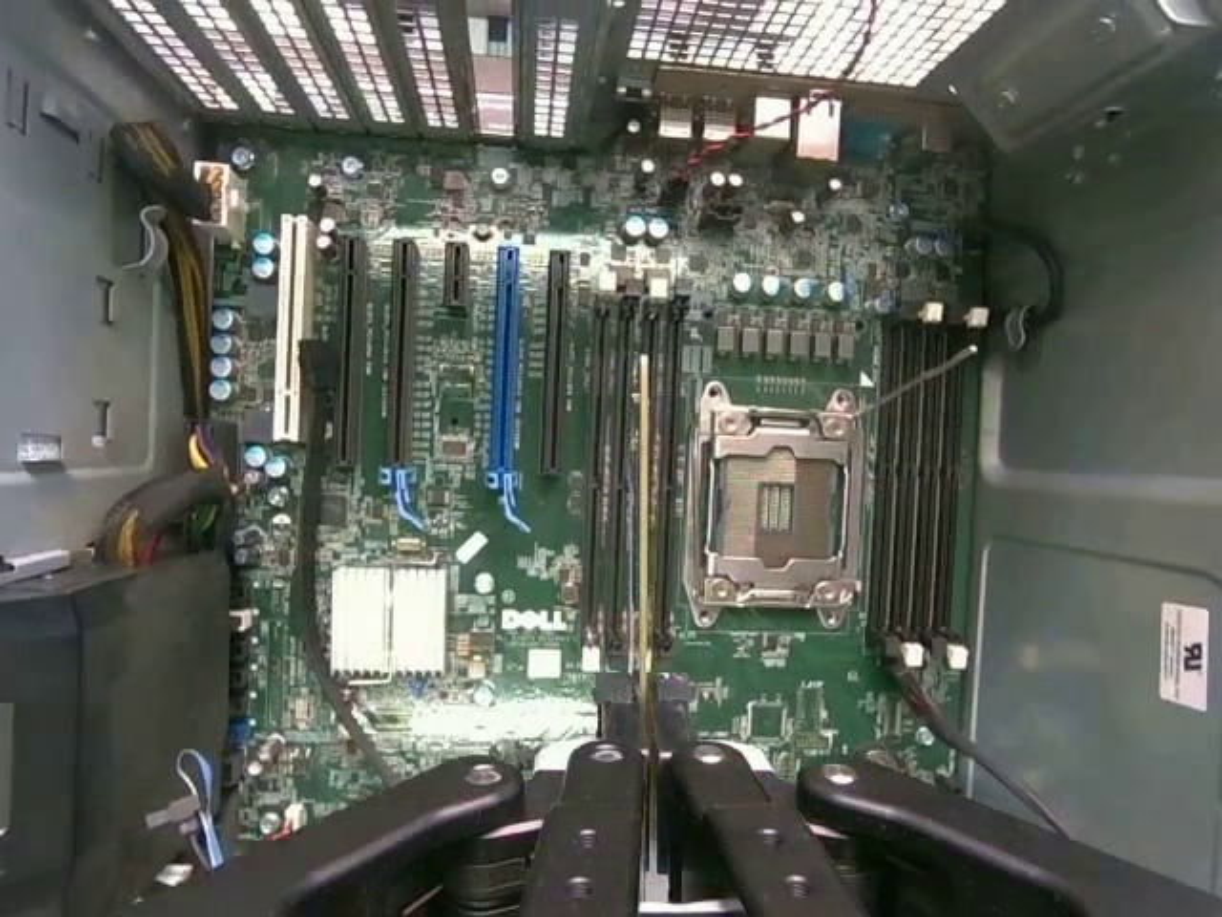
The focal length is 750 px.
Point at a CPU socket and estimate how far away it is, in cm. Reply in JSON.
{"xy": [774, 472], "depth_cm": 31.9}
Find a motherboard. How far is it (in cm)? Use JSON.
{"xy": [604, 440], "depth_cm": 31.1}
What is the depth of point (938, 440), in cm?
32.7
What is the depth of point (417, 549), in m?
0.304
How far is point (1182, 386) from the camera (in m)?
0.235
